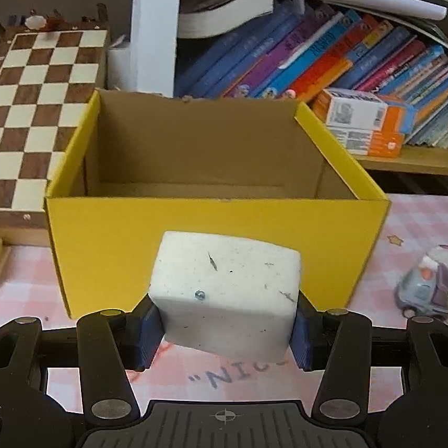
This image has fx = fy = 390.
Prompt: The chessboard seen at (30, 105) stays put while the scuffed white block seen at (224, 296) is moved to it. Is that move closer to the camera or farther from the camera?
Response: farther

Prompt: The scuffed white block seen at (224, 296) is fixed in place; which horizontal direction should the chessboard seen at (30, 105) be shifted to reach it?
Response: right

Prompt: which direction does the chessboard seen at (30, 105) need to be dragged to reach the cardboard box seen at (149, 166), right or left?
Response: right

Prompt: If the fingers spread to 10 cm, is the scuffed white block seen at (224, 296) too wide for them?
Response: nope

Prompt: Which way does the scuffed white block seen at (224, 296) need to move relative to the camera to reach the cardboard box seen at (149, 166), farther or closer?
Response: farther

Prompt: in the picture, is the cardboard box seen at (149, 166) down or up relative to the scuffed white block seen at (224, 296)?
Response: up

